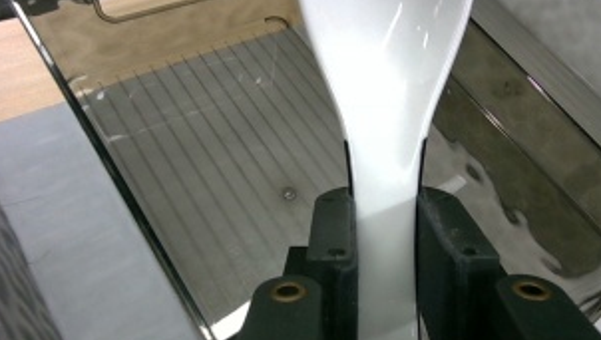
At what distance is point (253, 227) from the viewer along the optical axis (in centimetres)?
23.0

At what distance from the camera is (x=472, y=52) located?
23.1cm

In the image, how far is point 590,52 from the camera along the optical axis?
1.043 feet

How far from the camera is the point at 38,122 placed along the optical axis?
0.250 m

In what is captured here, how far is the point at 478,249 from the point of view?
73 millimetres

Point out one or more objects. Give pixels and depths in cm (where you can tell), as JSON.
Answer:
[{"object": "clear smoky bin", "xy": [176, 213]}, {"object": "white spoon", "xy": [385, 82], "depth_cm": 8.8}]

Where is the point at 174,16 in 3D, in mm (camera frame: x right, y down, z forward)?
(-75, -92, 274)

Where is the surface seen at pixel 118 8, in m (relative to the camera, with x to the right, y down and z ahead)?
(-0.099, -0.088, 0.254)

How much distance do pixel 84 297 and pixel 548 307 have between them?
0.199 meters

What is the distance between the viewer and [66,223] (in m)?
0.221

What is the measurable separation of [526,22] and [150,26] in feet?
0.976

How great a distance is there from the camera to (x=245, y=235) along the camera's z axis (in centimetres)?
22.7

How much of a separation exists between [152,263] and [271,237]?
5.9 centimetres

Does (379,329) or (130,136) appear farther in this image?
(130,136)

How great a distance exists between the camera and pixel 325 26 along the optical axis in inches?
3.53

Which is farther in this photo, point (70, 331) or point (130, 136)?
point (130, 136)

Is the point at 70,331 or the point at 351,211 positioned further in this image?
the point at 70,331

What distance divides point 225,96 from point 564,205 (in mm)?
197
